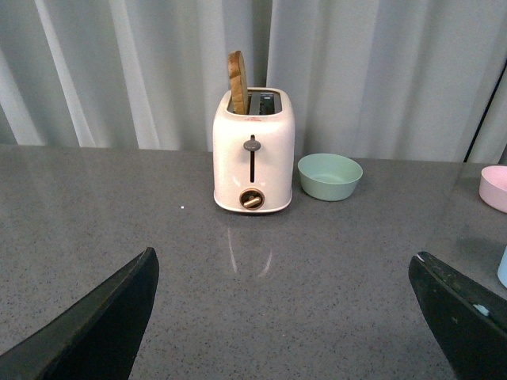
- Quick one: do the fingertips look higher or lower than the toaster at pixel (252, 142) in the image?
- In the image, the fingertips appear lower than the toaster at pixel (252, 142).
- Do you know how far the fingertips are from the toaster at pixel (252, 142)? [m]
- It's 0.348 m.
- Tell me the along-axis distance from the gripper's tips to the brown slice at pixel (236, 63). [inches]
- Around 17.3 in forward.
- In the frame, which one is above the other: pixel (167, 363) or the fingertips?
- The fingertips appear above pixel (167, 363) in the frame.
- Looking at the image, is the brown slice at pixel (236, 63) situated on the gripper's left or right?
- Pretty sure it's left.
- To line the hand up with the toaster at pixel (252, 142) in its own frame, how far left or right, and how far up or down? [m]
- Move the gripper 0.010 m left and 0.087 m down.
